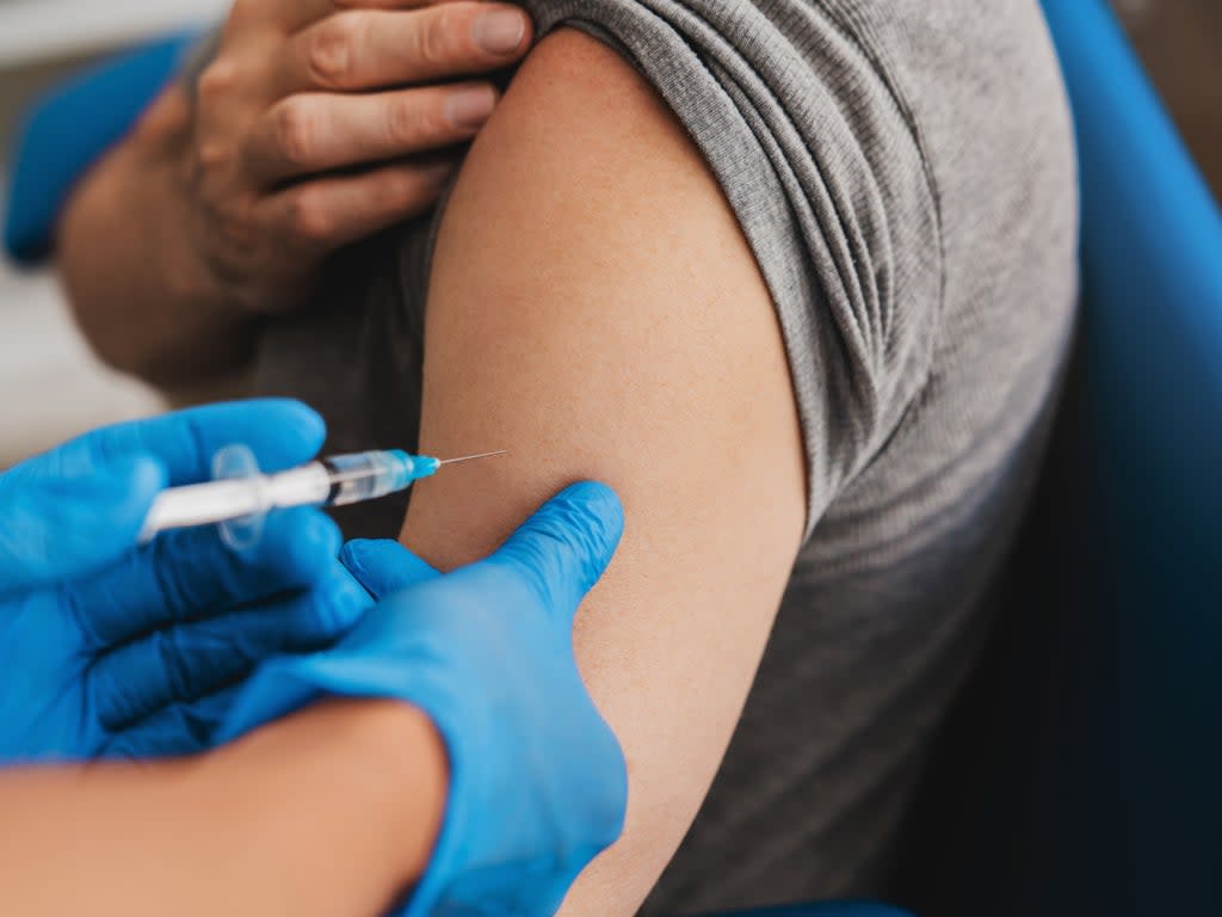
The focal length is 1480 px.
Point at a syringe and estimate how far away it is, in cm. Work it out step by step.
Pixel: (292, 488)
Opposite edges: (148, 515), (503, 451)
Span in the image = √((503 − 148)² + (515 − 451)²) = 361 px
Actual span ≈ 10.5 cm
Depth = focal length × actual span ÷ span in the image = 1480 × 10.5 ÷ 361 = 43.0 cm
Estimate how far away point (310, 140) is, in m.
0.531
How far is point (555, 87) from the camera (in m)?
0.462
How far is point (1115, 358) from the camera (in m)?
0.603
